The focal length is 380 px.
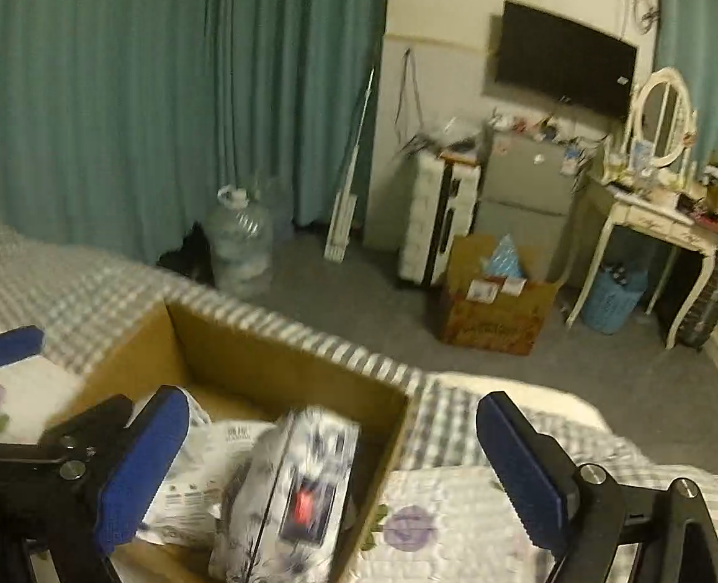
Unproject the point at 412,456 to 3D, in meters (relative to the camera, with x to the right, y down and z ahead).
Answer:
(0.051, 0.150, 0.324)

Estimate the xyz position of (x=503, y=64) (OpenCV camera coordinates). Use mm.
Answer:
(671, -1017, 1420)

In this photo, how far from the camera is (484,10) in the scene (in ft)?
4.399

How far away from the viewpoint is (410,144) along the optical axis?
1.754m

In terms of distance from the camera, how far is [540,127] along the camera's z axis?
4.684 feet

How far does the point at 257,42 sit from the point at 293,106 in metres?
0.412

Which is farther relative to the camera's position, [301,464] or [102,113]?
[102,113]

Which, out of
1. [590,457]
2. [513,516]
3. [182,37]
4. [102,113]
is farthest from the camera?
[182,37]

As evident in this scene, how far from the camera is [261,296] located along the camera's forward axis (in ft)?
5.368

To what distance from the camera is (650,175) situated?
138.1cm

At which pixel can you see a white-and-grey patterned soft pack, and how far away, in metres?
(291, 507), 0.172 metres

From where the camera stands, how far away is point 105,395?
23.8 cm

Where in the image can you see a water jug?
(239,240)

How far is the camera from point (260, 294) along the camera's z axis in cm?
163.4

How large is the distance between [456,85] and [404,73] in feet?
0.826

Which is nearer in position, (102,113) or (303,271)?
(102,113)

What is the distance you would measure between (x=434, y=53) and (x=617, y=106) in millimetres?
937

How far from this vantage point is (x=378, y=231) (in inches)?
79.58

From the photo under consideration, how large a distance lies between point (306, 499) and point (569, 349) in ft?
5.334

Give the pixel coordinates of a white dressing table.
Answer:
(651, 216)
